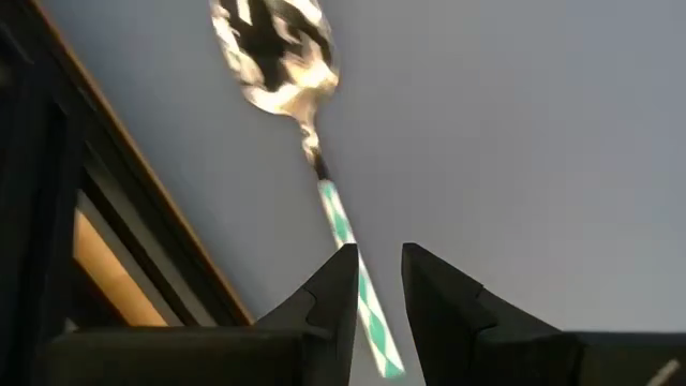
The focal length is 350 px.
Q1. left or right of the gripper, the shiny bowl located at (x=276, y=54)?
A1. Left

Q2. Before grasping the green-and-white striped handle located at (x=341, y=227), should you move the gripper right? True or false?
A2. False

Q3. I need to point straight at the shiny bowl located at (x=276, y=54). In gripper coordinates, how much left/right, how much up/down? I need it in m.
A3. Left by 0.034 metres, up by 0.061 metres

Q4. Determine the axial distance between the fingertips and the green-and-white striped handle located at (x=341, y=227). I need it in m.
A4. Approximately 0.035 metres

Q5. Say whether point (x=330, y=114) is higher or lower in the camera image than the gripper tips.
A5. Higher

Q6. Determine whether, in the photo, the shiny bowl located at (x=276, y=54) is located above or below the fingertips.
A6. Above

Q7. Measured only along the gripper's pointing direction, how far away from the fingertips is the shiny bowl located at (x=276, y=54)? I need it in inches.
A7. Approximately 1.3 inches

